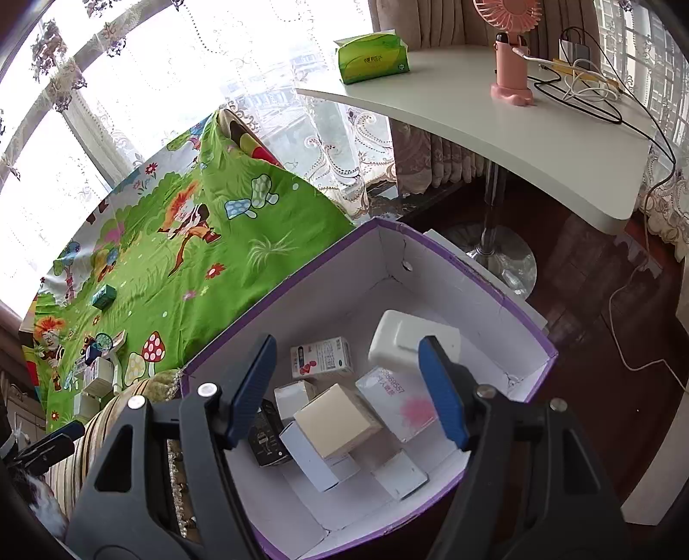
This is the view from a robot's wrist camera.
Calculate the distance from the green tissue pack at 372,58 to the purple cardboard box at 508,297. about 45.0 centimeters
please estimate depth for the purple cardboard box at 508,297 about 20.0 centimeters
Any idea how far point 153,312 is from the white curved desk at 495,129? about 51.4 centimeters
